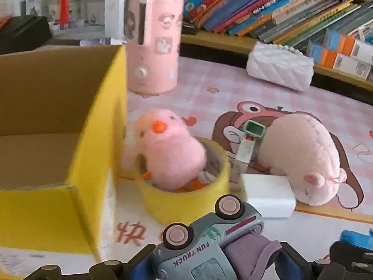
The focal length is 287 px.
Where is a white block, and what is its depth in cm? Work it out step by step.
Pixel: (268, 190)
Edges: (266, 218), (269, 175)
Size in pixels = √((269 − 266)² + (218 − 175)²) = 43 px
True size ≈ 4.4 cm
Distance = focal length × true size / size in pixels = 287 × 4.4 / 43 = 29.4 cm
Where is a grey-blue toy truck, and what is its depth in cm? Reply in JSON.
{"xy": [207, 261], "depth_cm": 11.8}
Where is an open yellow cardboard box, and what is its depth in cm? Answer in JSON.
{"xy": [27, 161], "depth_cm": 28.5}
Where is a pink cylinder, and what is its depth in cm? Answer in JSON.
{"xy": [155, 40], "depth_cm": 36.4}
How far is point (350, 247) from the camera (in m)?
0.17
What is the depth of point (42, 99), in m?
0.29
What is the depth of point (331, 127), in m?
0.44
